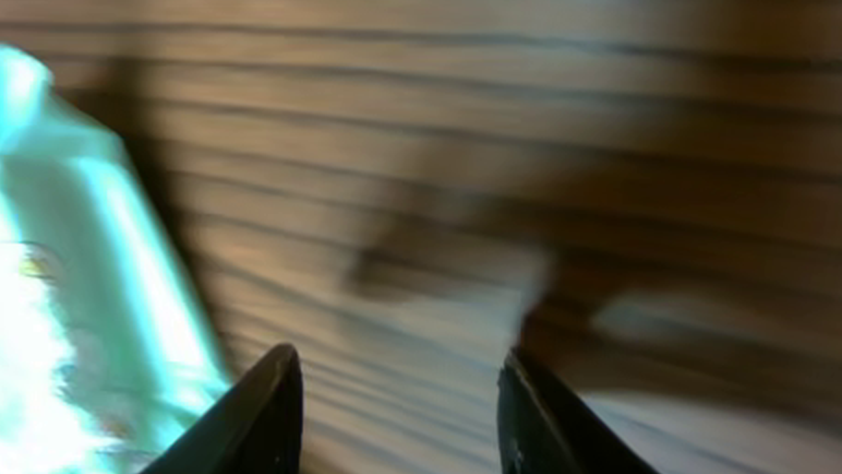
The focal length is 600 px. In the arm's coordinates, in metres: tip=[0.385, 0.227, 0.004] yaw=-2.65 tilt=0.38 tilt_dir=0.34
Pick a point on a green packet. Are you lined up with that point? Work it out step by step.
Green packet: pixel (2, 266)
Where the gripper would land: (417, 341)
Offset right in the image ≈ -0.073 m
Offset up in the image ≈ 0.011 m
Image right, in the arm's axes = (cos(yaw), sin(yaw)) = (cos(-2.65), sin(-2.65)) = (-0.882, -0.472)
Image up, in the arm's axes = (-sin(yaw), cos(yaw)) = (0.472, -0.882)
Move = offset right × image right + offset up × image up = -0.073 × (-0.882, -0.472) + 0.011 × (0.472, -0.882) = (0.070, 0.025) m
Goal = tip + move = (0.385, 0.227) + (0.070, 0.025) = (0.455, 0.252) m
Length of the move = √(0.070² + 0.025²) = 0.074 m
Lined up (within 0.02 m)? 0.074 ≥ 0.02, so no
